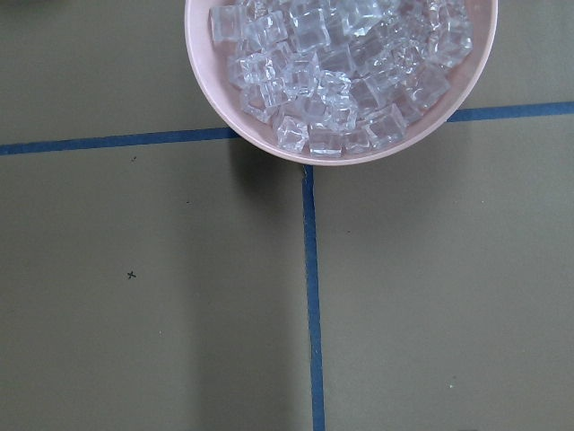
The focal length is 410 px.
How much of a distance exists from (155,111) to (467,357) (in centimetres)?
35.1

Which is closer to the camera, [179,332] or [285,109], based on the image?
[285,109]

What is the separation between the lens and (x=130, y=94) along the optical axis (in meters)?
0.388

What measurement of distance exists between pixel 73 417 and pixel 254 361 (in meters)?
0.184

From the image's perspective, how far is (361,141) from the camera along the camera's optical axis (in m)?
0.309

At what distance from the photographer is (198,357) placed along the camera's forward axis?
0.376m

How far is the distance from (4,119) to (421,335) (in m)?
0.439

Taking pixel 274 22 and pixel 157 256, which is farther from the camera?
pixel 157 256

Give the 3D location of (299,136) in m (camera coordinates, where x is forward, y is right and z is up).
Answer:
(0.308, 0.008, 0.057)

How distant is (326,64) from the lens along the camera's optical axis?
30.3 cm

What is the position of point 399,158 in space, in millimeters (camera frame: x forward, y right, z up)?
(359, 96, 48)

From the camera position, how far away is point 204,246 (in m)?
0.378

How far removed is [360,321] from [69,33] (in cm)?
38.2

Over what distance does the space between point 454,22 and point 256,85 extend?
5.76 inches

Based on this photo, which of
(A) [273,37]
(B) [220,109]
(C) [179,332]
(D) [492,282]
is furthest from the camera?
(C) [179,332]

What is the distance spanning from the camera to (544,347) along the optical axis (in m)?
0.343

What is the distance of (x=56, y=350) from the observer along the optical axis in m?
0.393

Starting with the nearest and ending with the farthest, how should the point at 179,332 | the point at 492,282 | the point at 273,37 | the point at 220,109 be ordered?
the point at 220,109 < the point at 273,37 < the point at 492,282 < the point at 179,332

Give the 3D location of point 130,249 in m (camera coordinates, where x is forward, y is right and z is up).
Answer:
(0.386, -0.147, -0.033)

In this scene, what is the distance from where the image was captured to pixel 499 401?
0.346 meters

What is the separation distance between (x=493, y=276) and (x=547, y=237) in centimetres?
5.4

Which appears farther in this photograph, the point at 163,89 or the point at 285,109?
the point at 163,89

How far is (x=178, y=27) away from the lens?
38.4 cm
